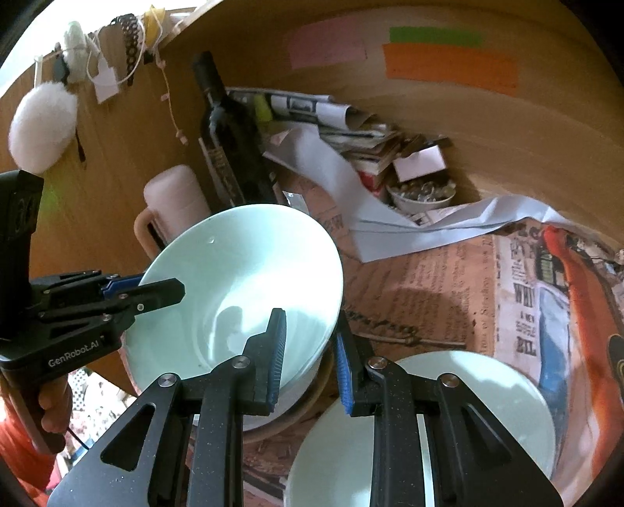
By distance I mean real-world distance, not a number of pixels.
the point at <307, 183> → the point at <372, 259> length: 12.2 cm
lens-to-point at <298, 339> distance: 12.6 cm
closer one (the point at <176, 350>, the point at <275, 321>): the point at <275, 321>
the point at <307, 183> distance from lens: 29.3 cm
